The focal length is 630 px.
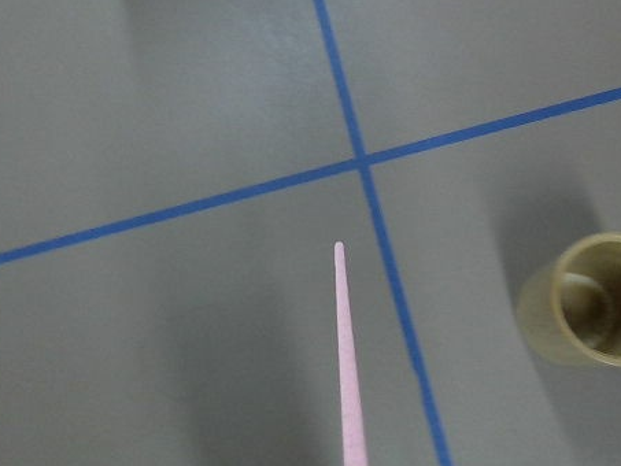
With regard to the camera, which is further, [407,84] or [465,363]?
[407,84]

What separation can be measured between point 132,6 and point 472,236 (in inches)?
15.50

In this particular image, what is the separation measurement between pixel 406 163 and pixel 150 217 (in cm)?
23.4

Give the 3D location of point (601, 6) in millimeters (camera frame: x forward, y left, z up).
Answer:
(554, -257, 201)

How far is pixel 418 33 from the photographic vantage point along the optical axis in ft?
1.876

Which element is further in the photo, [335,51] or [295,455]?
[335,51]

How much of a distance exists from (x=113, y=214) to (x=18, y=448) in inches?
8.53

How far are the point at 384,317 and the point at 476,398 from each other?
9.6 centimetres

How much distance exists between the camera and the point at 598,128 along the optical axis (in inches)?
21.04

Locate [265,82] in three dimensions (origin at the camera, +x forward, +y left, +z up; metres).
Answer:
(0.583, 0.042, 0.139)

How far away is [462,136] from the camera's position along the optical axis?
0.549 metres

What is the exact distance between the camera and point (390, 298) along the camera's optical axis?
53.2cm

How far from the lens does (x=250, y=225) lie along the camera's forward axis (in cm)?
56.0

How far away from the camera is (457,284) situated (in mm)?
526

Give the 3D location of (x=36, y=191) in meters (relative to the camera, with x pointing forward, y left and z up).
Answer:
(0.593, 0.257, 0.039)

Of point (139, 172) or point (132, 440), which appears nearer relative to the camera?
point (132, 440)

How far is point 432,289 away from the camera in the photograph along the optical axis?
0.528 m

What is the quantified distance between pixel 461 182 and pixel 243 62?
230 millimetres

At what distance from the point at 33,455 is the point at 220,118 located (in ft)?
1.100

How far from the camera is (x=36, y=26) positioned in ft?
2.058

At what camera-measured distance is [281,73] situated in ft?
1.911
